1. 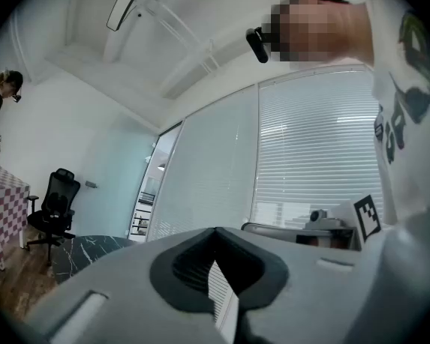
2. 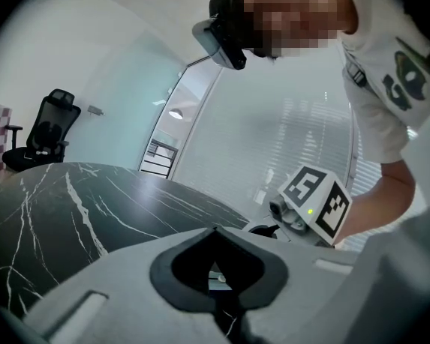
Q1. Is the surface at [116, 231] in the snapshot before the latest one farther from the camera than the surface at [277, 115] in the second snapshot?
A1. yes

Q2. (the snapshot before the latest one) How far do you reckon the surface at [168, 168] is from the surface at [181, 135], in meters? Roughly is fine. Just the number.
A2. 0.5

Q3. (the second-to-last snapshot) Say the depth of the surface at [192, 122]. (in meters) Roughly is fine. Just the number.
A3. 1.4

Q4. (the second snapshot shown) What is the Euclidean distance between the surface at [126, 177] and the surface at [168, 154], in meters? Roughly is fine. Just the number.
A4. 1.9

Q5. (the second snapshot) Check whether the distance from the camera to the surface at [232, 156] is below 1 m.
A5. yes

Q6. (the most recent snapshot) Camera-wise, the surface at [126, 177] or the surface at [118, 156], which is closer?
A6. surface at [126, 177]

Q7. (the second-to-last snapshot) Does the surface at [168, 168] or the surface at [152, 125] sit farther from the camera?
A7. surface at [152, 125]

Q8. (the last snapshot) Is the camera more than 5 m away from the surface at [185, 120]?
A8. no

